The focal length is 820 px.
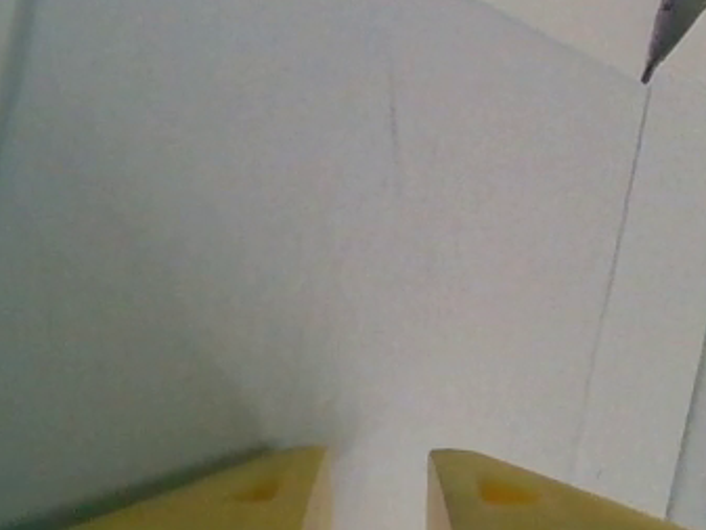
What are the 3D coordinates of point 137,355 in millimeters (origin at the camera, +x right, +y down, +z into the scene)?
(-21, 9, 80)

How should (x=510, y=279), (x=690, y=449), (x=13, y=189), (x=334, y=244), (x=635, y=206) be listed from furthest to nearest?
(x=690, y=449) > (x=635, y=206) > (x=510, y=279) > (x=334, y=244) > (x=13, y=189)

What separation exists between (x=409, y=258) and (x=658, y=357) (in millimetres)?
73

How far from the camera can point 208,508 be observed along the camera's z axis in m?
0.08

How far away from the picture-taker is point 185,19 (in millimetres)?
77

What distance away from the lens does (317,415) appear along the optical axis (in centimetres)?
9.8

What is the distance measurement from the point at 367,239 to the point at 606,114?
5.2 centimetres

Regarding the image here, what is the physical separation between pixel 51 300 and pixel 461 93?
0.06 metres

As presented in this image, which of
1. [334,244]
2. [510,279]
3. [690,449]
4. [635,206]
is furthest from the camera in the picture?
[690,449]

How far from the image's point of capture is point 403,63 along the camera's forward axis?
96 millimetres

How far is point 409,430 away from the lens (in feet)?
0.36

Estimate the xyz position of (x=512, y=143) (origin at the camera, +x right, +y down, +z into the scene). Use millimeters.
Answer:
(22, -17, 112)

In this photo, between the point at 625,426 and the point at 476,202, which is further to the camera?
the point at 625,426

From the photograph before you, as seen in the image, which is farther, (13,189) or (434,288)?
(434,288)

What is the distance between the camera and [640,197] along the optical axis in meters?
0.14

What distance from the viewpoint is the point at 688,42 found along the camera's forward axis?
0.13 metres

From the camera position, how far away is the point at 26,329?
73 mm

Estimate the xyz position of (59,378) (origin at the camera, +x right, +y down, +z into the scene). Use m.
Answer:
(-0.027, 0.010, 0.076)

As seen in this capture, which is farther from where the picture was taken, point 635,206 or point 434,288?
point 635,206

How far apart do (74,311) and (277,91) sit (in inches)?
1.19

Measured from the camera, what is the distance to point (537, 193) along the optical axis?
0.387 ft

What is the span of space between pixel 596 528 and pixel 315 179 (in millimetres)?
45
